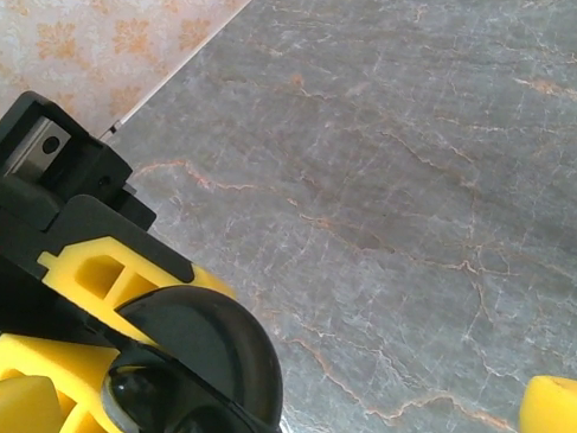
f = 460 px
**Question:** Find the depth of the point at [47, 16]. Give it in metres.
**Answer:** 0.569

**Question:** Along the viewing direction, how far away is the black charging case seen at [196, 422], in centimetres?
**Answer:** 10.1

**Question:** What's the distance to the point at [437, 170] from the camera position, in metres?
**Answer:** 0.383

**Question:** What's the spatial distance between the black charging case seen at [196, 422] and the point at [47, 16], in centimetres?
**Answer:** 61.6

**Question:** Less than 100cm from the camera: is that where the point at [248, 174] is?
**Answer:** Yes

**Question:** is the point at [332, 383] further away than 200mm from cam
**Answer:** Yes

